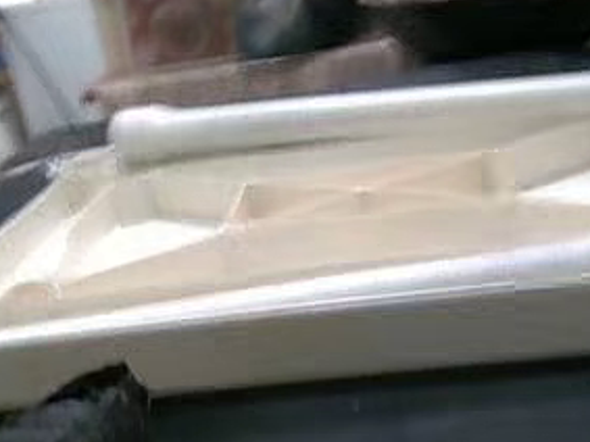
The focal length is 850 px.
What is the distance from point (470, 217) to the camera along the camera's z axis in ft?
1.597

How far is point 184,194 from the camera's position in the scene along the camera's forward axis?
645 millimetres

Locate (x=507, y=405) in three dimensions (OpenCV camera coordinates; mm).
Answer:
(89, 78, 347)

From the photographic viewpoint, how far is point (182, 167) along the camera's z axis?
679 mm

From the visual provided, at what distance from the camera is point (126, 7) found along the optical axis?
1423 mm

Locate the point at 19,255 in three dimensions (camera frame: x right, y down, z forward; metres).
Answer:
(-0.183, 0.024, 0.568)

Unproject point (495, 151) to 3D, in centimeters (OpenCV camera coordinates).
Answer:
(13.9, -4.8, 59.2)

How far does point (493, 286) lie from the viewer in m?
0.368

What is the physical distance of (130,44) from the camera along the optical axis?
4.753ft

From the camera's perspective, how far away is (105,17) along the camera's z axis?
4.703 ft

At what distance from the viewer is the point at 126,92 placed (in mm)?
1435

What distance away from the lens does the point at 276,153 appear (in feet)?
2.196
